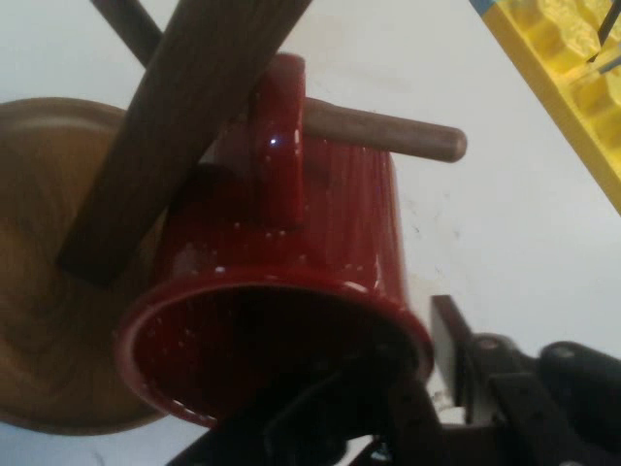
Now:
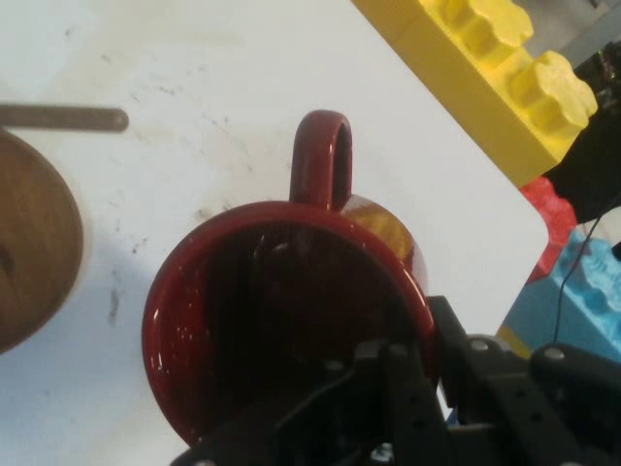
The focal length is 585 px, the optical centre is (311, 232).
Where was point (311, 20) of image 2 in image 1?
[479, 79]
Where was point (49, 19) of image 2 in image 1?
hidden
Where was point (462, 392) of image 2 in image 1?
on the gripper
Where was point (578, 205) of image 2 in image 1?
out of view
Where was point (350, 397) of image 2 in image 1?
moved
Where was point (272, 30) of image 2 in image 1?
[441, 81]
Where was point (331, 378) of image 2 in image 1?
moved
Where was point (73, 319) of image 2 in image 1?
hidden
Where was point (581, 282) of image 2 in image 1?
out of view
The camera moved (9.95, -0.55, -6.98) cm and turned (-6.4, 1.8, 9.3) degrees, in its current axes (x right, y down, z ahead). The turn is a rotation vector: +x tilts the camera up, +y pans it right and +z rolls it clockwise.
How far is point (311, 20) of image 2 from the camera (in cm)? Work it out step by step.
Same point in image 1: (479, 79)
Lens distortion: small
With the camera's turn undone = (479, 79) rotated by (6.4, -1.8, -9.3) degrees = (432, -16)
Disparity in x = 432 - 311 = 121 px
Pixels from centre = 432 - 311 = 121 px
Depth = (focal length · move right - pixels from centre · move ahead) / disparity = (585 · 9.95 - 121 · (-6.98)) / 121 = (5820.75 - (-844.58)) / 121 = 6665.33 / 121 = 55.1 cm
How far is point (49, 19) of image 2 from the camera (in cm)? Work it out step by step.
Same point in image 1: hidden, so can't triangulate
Depth ≈ 42.1 cm
